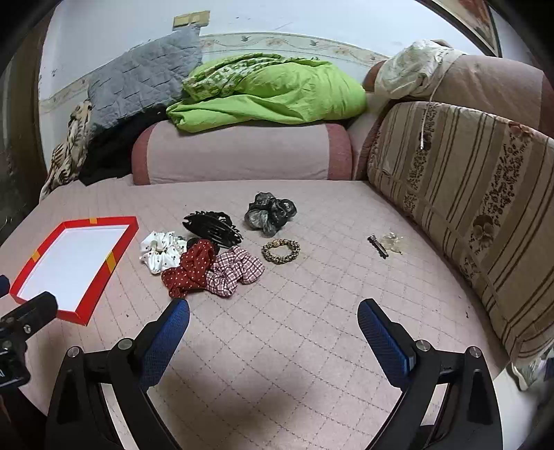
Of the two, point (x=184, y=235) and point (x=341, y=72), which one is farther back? Point (x=341, y=72)
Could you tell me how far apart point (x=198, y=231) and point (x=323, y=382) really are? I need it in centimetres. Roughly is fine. 29 cm
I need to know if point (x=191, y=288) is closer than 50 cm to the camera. Yes
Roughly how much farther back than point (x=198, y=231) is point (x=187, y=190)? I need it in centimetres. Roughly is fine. 22 cm
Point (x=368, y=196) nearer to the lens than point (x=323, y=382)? No
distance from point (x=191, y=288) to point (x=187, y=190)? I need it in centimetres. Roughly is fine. 37 cm
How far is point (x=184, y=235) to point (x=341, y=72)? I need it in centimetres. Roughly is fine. 78 cm
